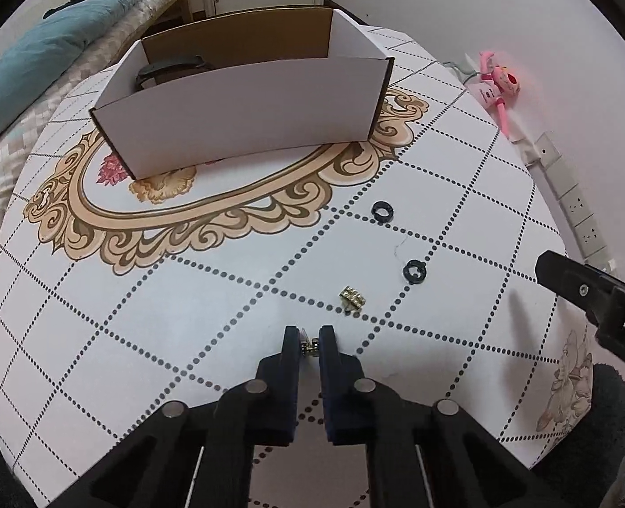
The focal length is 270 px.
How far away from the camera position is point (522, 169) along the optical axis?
195 millimetres

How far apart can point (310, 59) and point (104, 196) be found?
16.9cm

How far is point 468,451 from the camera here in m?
0.05

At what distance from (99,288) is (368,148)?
0.20m

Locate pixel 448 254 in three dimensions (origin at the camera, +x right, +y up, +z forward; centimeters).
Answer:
(8.4, 0.0, 15.2)

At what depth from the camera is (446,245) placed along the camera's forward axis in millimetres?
154

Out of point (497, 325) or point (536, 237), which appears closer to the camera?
point (497, 325)

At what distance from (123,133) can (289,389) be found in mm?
163

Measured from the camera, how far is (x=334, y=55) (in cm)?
19.6

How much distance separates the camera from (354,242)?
150 mm

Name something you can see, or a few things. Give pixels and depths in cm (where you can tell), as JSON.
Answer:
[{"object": "small gold earring", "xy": [308, 344], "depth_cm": 12.6}, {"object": "teal blanket", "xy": [41, 48]}, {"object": "white patterned tablecloth", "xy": [172, 308], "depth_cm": 12.8}, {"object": "white cardboard box", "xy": [239, 105], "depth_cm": 13.3}]

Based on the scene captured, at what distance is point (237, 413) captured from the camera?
0.06 metres

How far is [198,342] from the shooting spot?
4.83 inches

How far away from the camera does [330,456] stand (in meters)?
0.10

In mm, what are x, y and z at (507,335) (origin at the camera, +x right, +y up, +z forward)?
(125, -50, 133)

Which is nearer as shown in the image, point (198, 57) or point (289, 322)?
point (289, 322)

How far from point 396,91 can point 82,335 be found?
32.3cm

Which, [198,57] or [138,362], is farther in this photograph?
[198,57]
